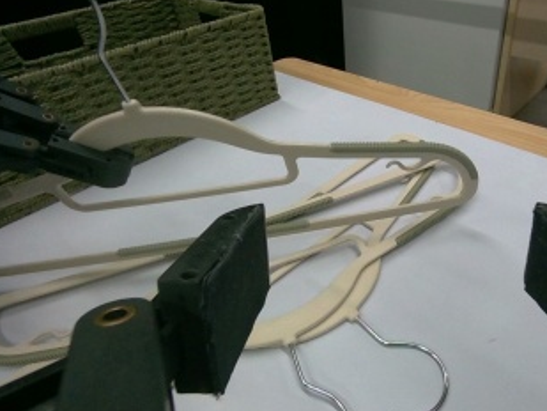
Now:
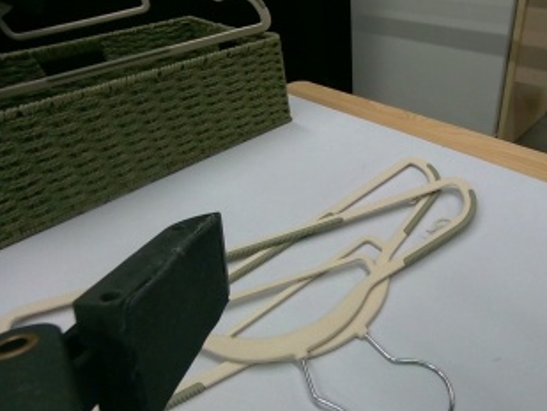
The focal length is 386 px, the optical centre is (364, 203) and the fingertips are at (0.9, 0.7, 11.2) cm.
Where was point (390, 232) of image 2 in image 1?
[382, 211]
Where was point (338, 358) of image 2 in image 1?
[328, 343]
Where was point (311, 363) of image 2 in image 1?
[300, 349]
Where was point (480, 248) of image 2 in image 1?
[475, 225]
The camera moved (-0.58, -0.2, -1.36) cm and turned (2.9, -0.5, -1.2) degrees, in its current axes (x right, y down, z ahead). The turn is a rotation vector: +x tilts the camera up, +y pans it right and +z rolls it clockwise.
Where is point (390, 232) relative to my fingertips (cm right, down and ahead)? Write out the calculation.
Same point in image 1: (382, 211)
Lens distortion: small
Corrected for the turn = (382, 211) rotated by (-2.9, 0.5, 1.2) degrees = (385, 231)
Disparity in x = 385 - 390 = -5 px, too small to triangulate
Estimated depth ≈ 35.9 cm
Right of the camera = (x - centre x) × depth / focal length = (390 - 364) × 35.9 / 386 = 2.4 cm
Down from the camera = (y - centre y) × depth / focal length = (232 - 203) × 35.9 / 386 = 2.7 cm
Offset = (right, down, depth) - fingertips = (2.4, 2.7, 35.9) - (0.9, 0.7, 11.2) = (1.5, 2.0, 24.7) cm
Is that point where the fingertips would close? no
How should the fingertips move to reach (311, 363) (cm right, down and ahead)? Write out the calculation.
Same point in image 1: (300, 349)
Lens distortion: small
Corrected for the turn = (300, 349) rotated by (-2.9, 0.5, 1.2) degrees = (299, 370)
Disparity in x = 299 - 311 = -12 px
Pixels from centre = 299 - 364 = -65 px
Depth = (focal length × move right - pixels from centre × move ahead) / disparity = (386 × (-0.58) - (-65) × (-1.36)) / (-12) = (-223.88 - 88.4) / (-12) = -312.28 / (-12) = 26.0 cm
Right of the camera = (x - centre x) × depth / focal length = (311 - 364) × 26.0 / 386 = -3.6 cm
Down from the camera = (y - centre y) × depth / focal length = (363 - 203) × 26.0 / 386 = 10.8 cm
Offset = (right, down, depth) - fingertips = (-3.6, 10.8, 26.0) - (0.9, 0.7, 11.2) = (-4.5, 10.1, 14.8) cm
Is that point where the fingertips would close? no
